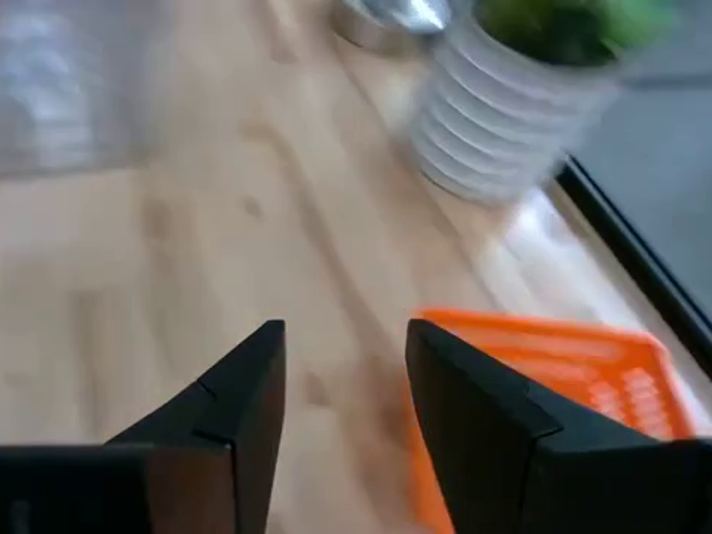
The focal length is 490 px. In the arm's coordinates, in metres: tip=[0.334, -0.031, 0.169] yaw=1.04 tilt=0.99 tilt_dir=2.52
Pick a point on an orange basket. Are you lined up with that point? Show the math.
Orange basket: at (598, 364)
Where the gripper would land, going straight down: (286, 499)
Offset right in the picture ~ 0.178 m
Offset up in the picture ~ 0.071 m
Picture right, in the arm's axes = (cos(yaw), sin(yaw)) = (cos(1.04), sin(1.04)) = (0.506, 0.862)
Picture up, in the arm's axes = (-sin(yaw), cos(yaw)) = (-0.862, 0.506)
Move = offset right * picture right + offset up * picture up = 0.178 * (0.506, 0.862) + 0.071 * (-0.862, 0.506) = (0.029, 0.189) m
Goal = tip + move = (0.334, -0.031) + (0.029, 0.189) = (0.363, 0.158) m
Distance to move = sqrt(0.029**2 + 0.189**2) = 0.191 m
Lined up (within 0.02 m)? 0.191 >= 0.02, so no
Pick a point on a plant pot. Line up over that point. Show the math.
Plant pot: at (509, 109)
Where the gripper would land, going straight down: (286, 499)
Offset right in the picture ~ 0.134 m
Offset up in the picture ~ 0.227 m
Picture right, in the arm's axes = (cos(yaw), sin(yaw)) = (cos(1.04), sin(1.04)) = (0.506, 0.862)
Picture up, in the arm's axes = (-sin(yaw), cos(yaw)) = (-0.862, 0.506)
Move = offset right * picture right + offset up * picture up = 0.134 * (0.506, 0.862) + 0.227 * (-0.862, 0.506) = (-0.128, 0.230) m
Goal = tip + move = (0.334, -0.031) + (-0.128, 0.230) = (0.206, 0.199) m
Distance to move = sqrt((-0.128)**2 + 0.230**2) = 0.263 m
Already lined up (within 0.02 m)? 0.263 >= 0.02, so no
